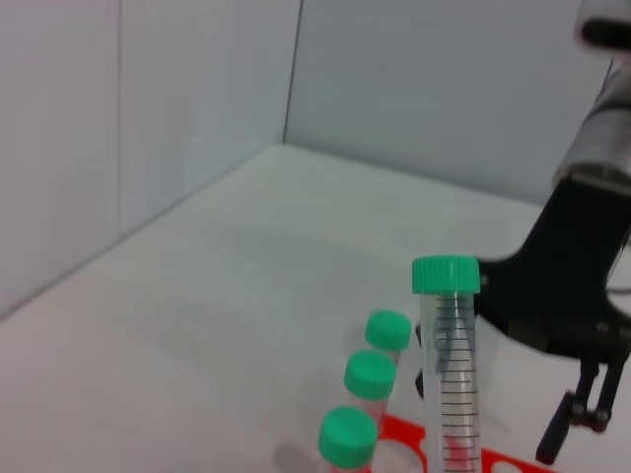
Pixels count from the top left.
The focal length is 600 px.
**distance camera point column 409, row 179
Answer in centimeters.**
About 78.6 centimeters

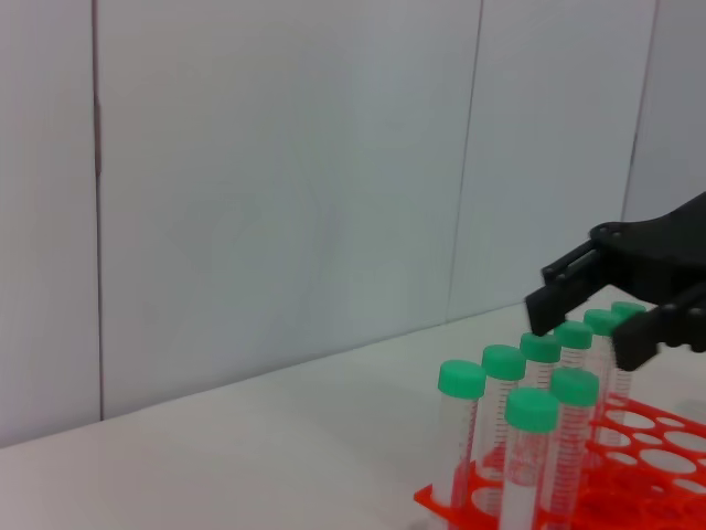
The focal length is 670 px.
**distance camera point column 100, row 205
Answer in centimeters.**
About 45.5 centimeters

